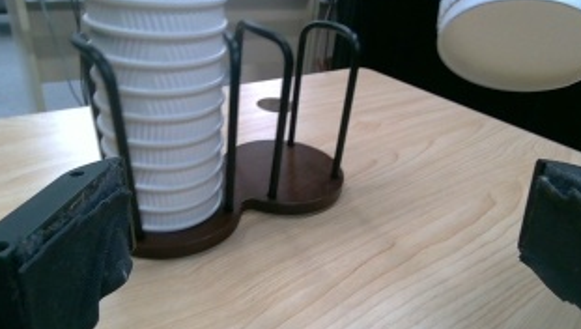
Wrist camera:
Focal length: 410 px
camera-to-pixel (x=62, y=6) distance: 128.4 cm
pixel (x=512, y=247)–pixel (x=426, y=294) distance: 9.9 cm
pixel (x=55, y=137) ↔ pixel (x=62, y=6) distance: 114.1 cm
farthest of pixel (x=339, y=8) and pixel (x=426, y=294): pixel (x=339, y=8)
